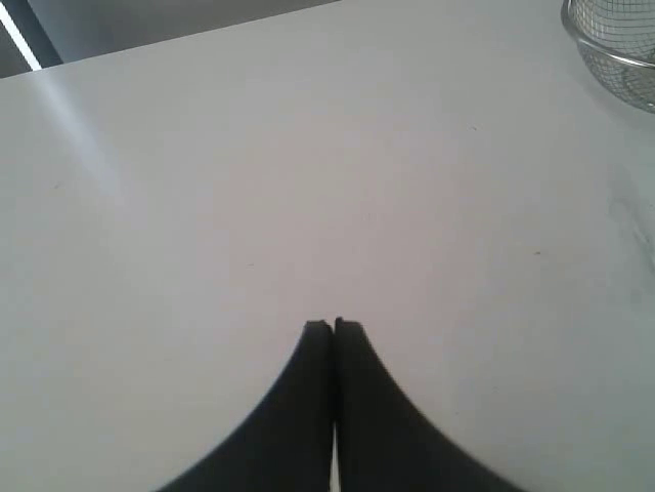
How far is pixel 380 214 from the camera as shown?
13.44 inches

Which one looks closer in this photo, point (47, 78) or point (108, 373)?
point (108, 373)

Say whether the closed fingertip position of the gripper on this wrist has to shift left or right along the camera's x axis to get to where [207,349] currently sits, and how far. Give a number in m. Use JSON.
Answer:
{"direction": "left", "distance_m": 0.068}

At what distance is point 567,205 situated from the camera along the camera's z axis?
316 millimetres

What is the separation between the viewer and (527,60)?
45.8 centimetres

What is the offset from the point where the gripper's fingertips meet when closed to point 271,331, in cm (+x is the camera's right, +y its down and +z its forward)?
(-3.2, 2.9, 16.4)

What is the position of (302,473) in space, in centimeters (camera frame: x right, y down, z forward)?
(-0.3, 3.1, 6.3)

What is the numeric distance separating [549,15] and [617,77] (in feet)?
0.523

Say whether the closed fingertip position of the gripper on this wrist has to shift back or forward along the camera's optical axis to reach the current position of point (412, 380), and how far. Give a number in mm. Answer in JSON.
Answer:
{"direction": "forward", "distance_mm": 127}

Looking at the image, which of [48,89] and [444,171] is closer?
[444,171]

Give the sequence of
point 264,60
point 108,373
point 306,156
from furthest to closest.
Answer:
point 264,60, point 306,156, point 108,373

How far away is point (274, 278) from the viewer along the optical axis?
314 millimetres

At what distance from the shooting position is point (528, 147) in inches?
14.43

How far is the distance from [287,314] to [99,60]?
525mm

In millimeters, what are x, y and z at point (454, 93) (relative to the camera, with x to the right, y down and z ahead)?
(112, -112, 440)

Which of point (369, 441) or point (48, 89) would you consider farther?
point (48, 89)

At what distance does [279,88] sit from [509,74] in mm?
217

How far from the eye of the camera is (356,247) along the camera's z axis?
0.321 m

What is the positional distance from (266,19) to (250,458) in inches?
26.33

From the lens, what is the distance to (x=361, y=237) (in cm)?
32.8

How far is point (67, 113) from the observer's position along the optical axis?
0.556 m

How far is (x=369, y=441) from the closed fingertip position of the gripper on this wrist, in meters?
0.049

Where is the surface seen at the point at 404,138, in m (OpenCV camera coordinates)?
(0.063, -0.067, 0.404)

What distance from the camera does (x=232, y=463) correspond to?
0.213 feet

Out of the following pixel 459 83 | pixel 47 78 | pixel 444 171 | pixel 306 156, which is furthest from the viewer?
pixel 47 78

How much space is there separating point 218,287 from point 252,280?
0.022m

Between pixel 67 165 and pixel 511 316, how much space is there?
405 mm
